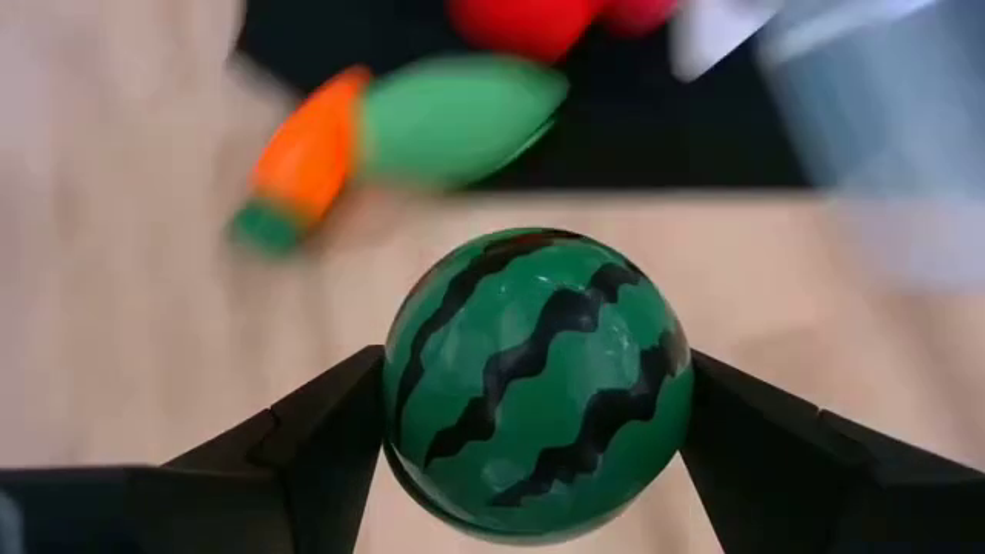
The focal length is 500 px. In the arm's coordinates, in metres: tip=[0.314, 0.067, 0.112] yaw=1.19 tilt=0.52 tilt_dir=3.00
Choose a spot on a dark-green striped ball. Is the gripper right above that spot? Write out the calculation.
Dark-green striped ball: pixel (536, 382)
Where the gripper would land: (536, 366)
Offset right in the picture ≈ 0.001 m
Offset up in the picture ≈ -0.002 m
Picture right, in the arm's axes = (cos(yaw), sin(yaw)) = (cos(1.19), sin(1.19)) = (0.372, 0.928)
Picture up, in the arm's axes = (-sin(yaw), cos(yaw)) = (-0.928, 0.372)
Move = offset right * picture right + offset up * picture up = 0.001 * (0.372, 0.928) + (-0.002) * (-0.928, 0.372) = (0.002, 0.000) m
Goal = tip + move = (0.314, 0.067) + (0.002, 0.000) = (0.316, 0.067) m
Distance to move = sqrt(0.002^2 + 0.000^2) = 0.002 m
Lined up (within 0.02 m)? 0.002 < 0.02, so yes
